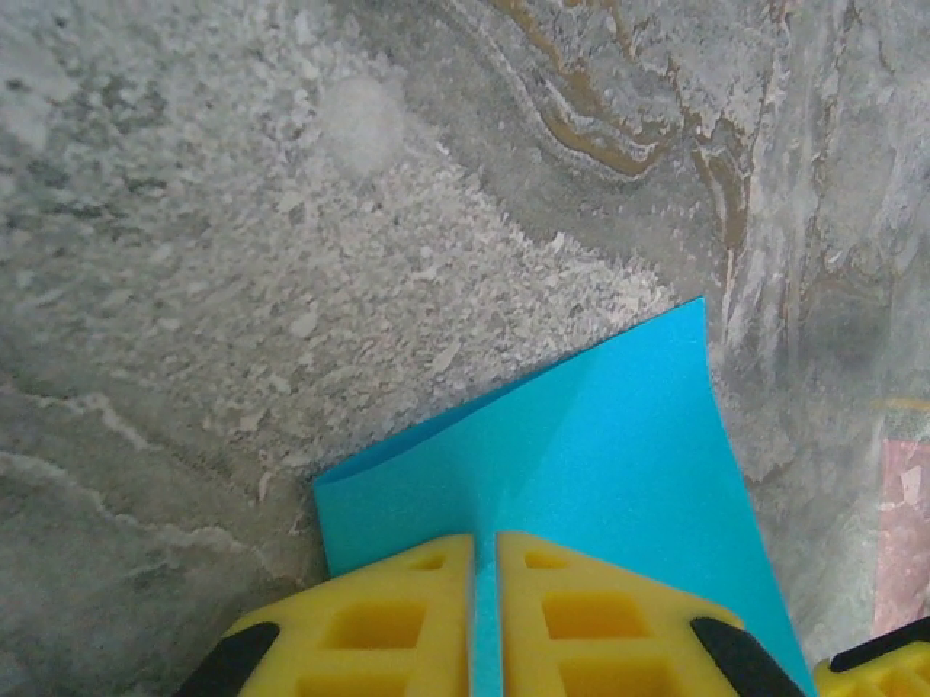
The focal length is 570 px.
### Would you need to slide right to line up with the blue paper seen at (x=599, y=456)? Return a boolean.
True

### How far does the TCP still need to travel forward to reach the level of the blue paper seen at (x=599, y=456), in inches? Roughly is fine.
1 in.

